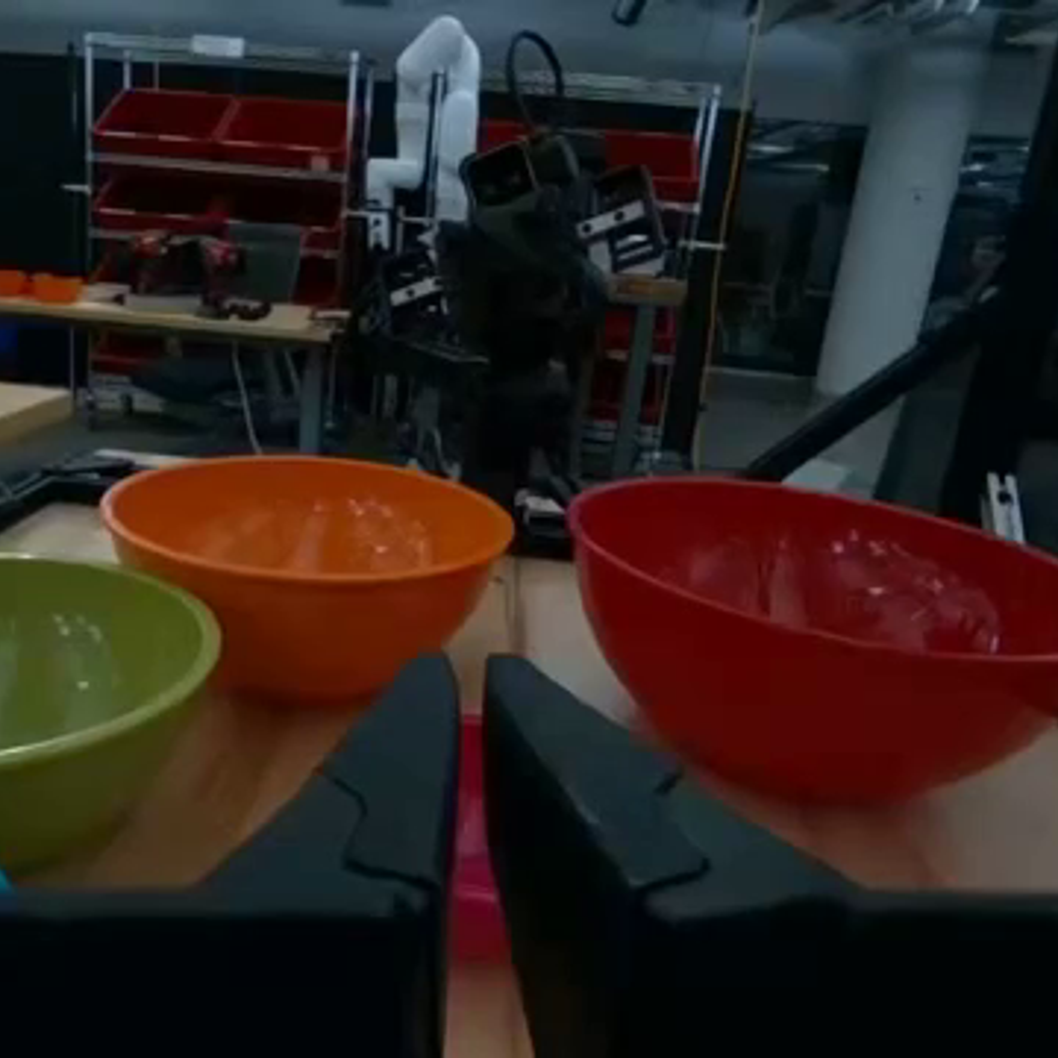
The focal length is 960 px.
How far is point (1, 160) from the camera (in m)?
3.76
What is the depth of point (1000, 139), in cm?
439.4
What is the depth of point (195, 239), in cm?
293.6
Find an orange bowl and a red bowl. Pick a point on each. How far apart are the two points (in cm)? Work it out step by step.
Orange bowl: at (260, 515), depth ≈ 60.5 cm
Red bowl: at (853, 648), depth ≈ 36.6 cm
Gap in the image plane ≈ 27.0 cm
Depth gap = 60.5 - 36.6 = 23.9 cm
Total distance = √(gap in the image plane² + depth gap²) = √(27.0² + 23.9²) = 36.1 cm
